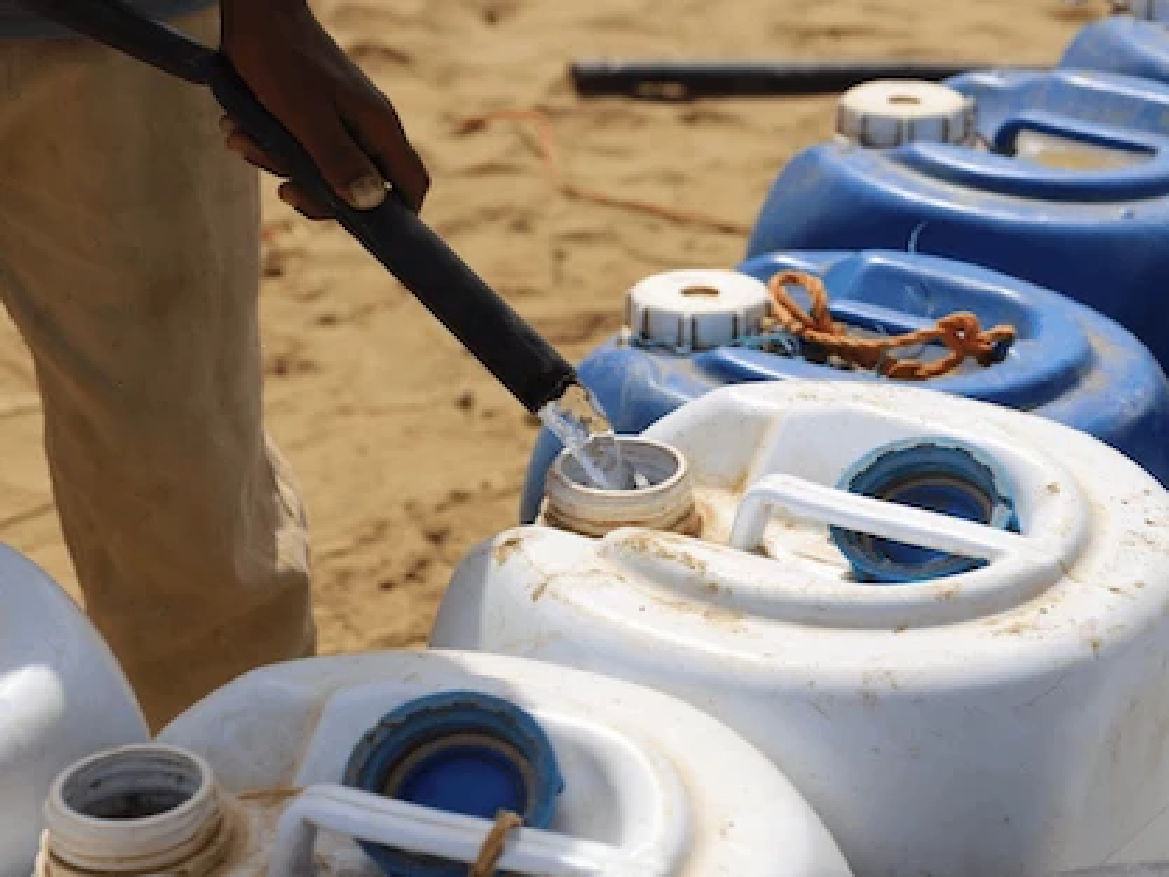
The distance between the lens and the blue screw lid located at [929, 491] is 1.36 m.
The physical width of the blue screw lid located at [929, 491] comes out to 0.07 m.
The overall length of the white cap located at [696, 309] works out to 0.06 m.
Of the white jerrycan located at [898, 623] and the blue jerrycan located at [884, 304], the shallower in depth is the white jerrycan.
